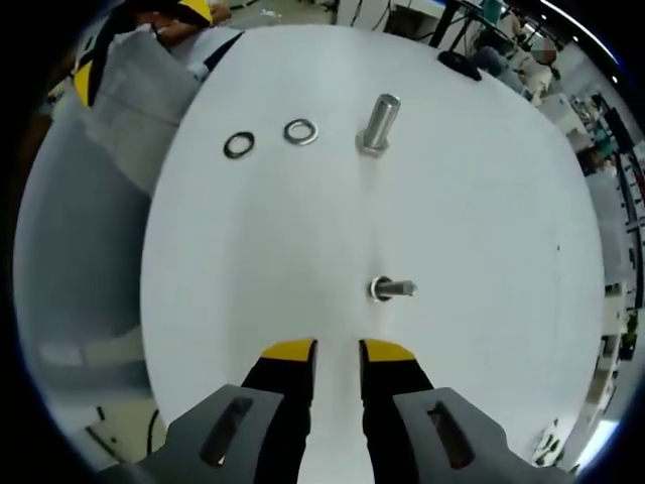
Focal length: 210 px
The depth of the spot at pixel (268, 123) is 195 mm.
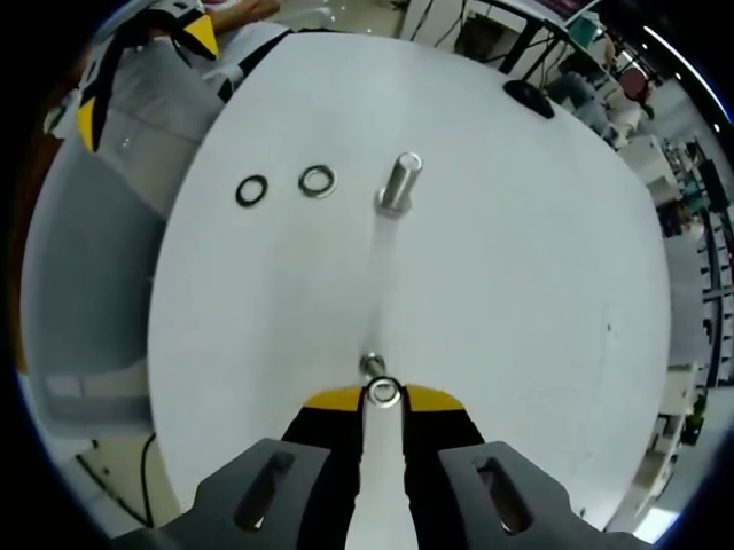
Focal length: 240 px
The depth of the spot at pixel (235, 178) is 199 mm.
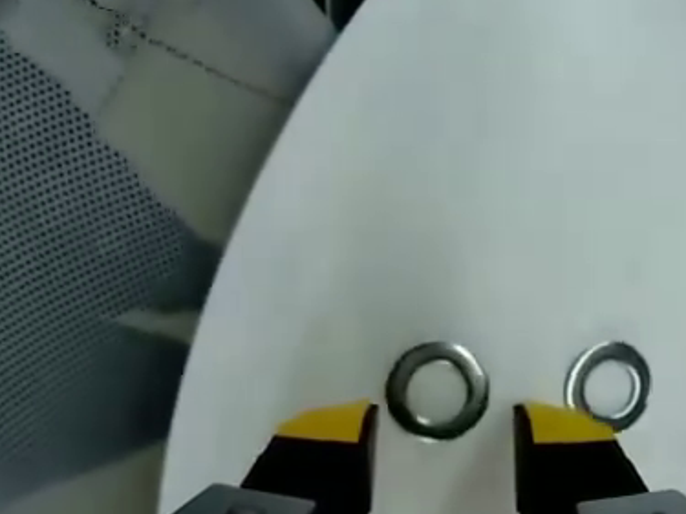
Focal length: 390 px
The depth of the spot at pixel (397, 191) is 150 mm.
